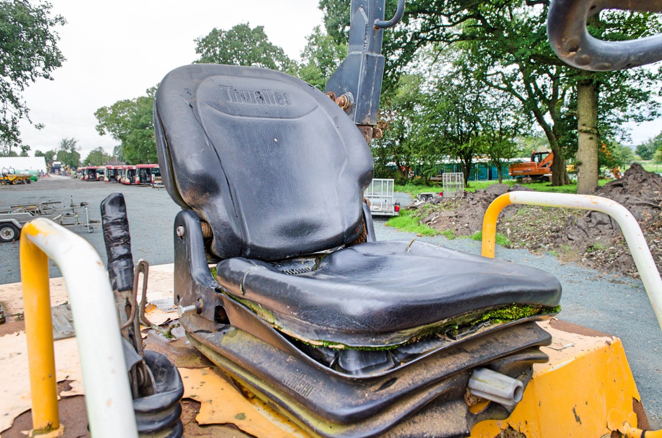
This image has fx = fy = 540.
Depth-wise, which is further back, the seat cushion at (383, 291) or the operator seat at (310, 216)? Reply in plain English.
The operator seat is further away.

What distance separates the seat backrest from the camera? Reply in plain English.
It's 1092 mm away.

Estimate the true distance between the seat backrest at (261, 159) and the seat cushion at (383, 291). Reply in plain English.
The distance is about 504 mm.

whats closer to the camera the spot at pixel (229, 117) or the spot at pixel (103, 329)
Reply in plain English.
It's the spot at pixel (103, 329).

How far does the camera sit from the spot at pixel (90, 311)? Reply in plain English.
About 554 mm.

